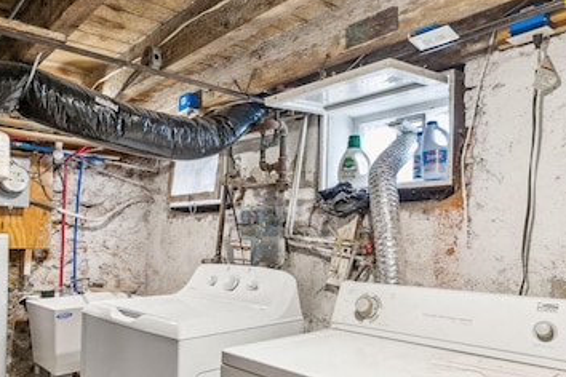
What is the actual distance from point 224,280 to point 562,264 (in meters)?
1.27

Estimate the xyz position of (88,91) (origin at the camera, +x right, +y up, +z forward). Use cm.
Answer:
(-77, 38, 175)

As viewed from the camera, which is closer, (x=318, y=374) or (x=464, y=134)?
(x=318, y=374)

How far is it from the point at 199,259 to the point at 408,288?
1535 millimetres

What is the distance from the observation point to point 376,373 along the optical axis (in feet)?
3.50

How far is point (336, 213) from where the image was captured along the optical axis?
2.00 metres

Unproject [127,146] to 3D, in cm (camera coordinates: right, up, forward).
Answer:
(-68, 18, 193)

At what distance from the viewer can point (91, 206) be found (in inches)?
119

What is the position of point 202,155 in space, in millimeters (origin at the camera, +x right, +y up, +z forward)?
(-394, 151, 2169)

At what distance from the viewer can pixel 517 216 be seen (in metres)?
1.56

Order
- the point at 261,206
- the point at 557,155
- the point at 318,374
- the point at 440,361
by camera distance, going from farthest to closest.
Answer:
the point at 261,206, the point at 557,155, the point at 440,361, the point at 318,374

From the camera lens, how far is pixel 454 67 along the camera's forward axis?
5.78ft

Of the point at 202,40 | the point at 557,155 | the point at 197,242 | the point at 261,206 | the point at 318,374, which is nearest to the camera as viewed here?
the point at 318,374

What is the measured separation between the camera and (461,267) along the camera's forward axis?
1652 mm

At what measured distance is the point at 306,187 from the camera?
221 cm

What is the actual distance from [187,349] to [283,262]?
0.85 metres

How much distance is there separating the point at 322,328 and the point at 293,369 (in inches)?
38.8

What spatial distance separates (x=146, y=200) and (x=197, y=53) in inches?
67.2

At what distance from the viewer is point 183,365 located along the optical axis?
1381 millimetres

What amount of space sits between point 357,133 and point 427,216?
0.65 m

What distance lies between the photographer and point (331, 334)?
59.9 inches

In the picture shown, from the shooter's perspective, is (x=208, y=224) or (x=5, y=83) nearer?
(x=5, y=83)

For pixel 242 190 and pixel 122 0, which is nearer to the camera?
pixel 122 0
